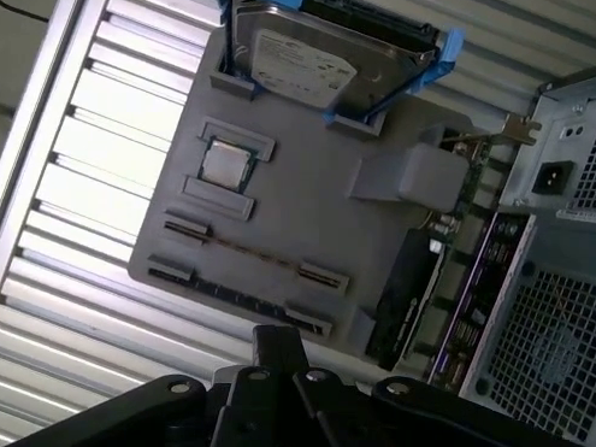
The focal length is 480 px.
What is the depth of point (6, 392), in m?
0.374
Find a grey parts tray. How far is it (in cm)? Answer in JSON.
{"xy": [254, 231], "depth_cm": 36.6}
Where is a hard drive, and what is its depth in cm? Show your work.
Pixel: (336, 53)
Edge pixels: (233, 14), (410, 80)
Apparent size = sqrt((410 - 233)^2 + (80 - 14)^2) = 189 px
Actual size: about 9.7 cm
Depth = focal length * actual size / apparent size = 480 * 9.7 / 189 = 24.6 cm
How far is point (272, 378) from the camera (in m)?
0.108
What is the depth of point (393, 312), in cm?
31.1
